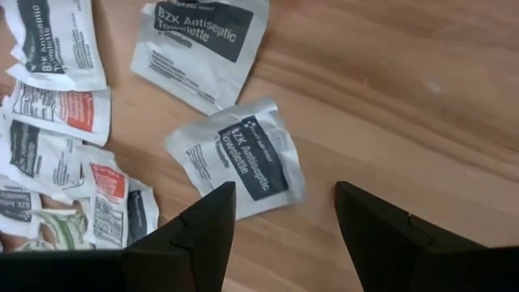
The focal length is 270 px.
is it lined up with the squarish white packet within 1 cm or not
Return a boolean.
false
how far in front of the tool tip is the squarish white packet, along the approach
Answer in cm.
Looking down the gripper's axis, the fingertips are behind the squarish white packet by 0.8 cm.
